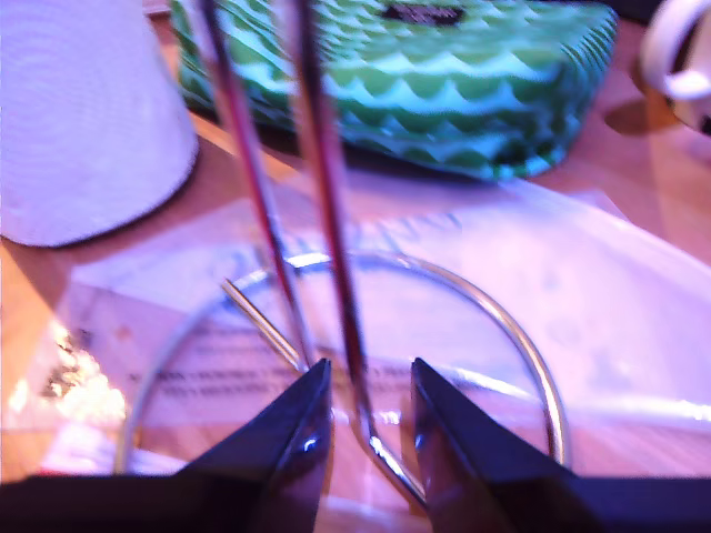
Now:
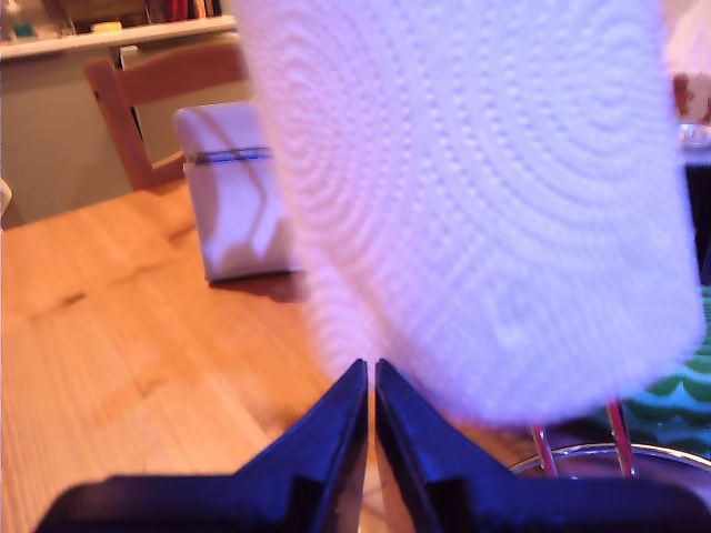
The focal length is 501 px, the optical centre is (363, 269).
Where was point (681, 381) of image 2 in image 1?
[454, 81]
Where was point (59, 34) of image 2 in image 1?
out of view
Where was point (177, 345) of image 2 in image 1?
out of view
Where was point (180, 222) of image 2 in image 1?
out of view
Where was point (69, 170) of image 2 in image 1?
out of view
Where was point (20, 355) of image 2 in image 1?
out of view
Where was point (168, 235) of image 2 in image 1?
out of view
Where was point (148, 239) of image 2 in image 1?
out of view
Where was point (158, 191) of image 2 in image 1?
out of view
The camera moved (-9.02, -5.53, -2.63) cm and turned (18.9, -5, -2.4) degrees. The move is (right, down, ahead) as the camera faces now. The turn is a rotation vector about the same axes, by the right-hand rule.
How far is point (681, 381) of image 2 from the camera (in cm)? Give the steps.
Match in image 1: (454, 81)
Lens distortion: small
Corrected for the turn = (454, 81) rotated by (-18.9, 5, 2.4) degrees = (497, 257)
Shift in x = 497 - 681 = -184 px
Pixels from centre = 497 - 363 = 134 px
Depth = (focal length * move right - pixels from centre * move ahead) / shift = (501 * (-9.02) - 134 * (-2.63)) / (-184) = (-4519.02 - (-352.42)) / (-184) = -4166.6 / (-184) = 22.6 cm
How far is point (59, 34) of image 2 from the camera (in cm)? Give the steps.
Match in image 1: out of view, so can't triangulate
Depth by eye ≈ 165.6 cm
